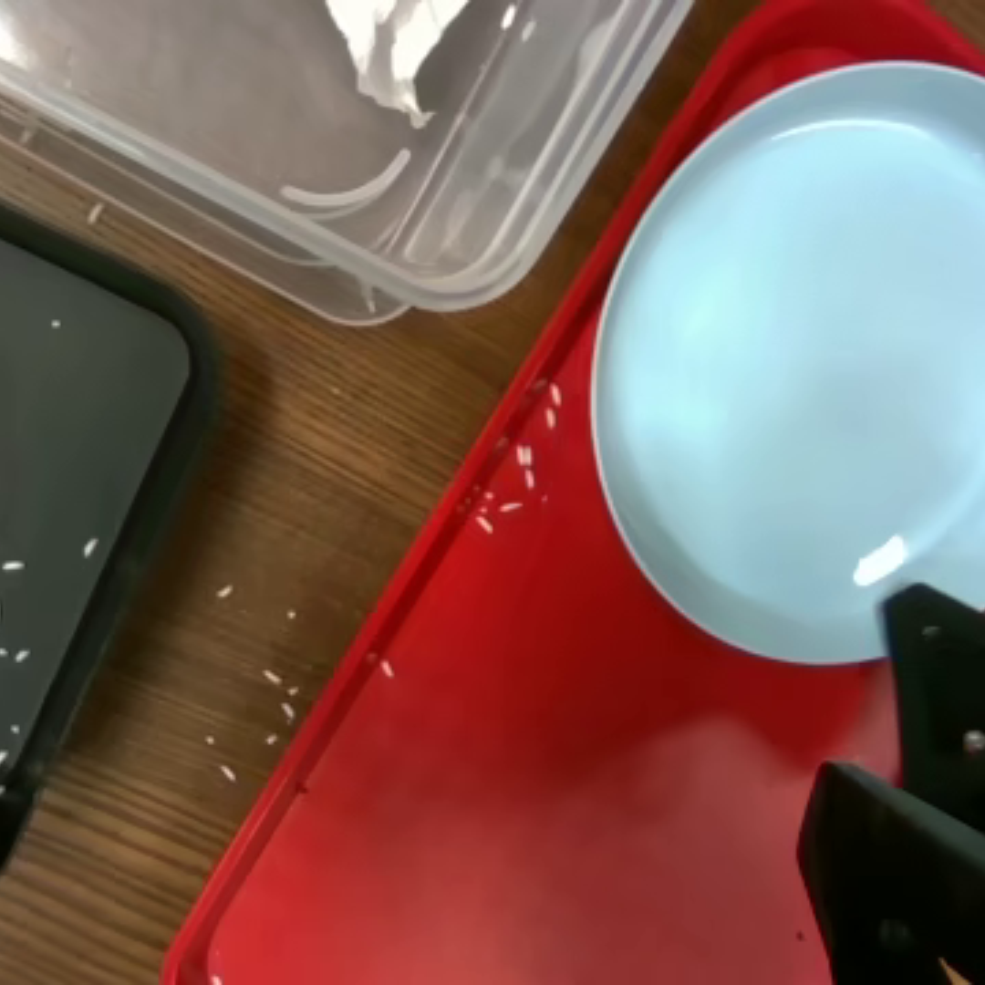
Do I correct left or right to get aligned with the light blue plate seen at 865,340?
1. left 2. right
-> 2
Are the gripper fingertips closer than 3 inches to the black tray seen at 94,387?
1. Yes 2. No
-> 2
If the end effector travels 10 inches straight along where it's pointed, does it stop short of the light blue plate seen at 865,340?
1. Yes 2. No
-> 2
